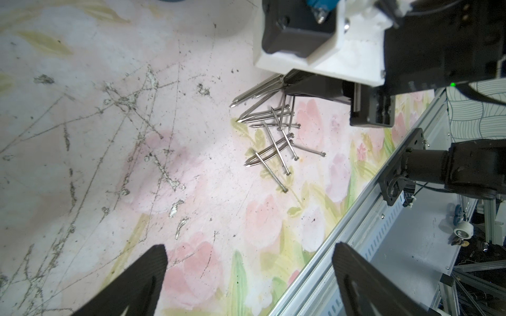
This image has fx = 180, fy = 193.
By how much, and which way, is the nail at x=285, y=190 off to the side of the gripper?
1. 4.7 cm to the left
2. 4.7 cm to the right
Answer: 2.
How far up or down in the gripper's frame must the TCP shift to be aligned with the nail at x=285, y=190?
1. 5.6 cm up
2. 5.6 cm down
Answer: 2.
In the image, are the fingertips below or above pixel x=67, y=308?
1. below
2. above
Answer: 2.
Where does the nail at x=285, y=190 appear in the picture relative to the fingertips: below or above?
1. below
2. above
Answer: 2.
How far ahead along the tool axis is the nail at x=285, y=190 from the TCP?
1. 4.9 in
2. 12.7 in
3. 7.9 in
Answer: 1.
